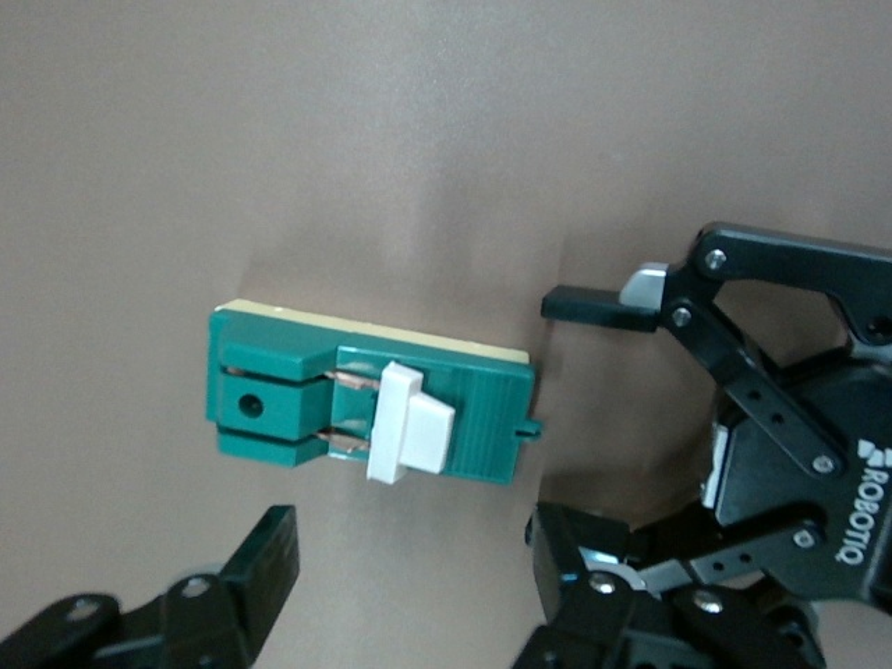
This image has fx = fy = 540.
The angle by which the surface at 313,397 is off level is 65 degrees.
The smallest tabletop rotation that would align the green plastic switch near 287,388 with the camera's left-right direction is 9 degrees.
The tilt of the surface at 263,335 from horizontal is 84 degrees.
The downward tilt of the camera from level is 73 degrees.
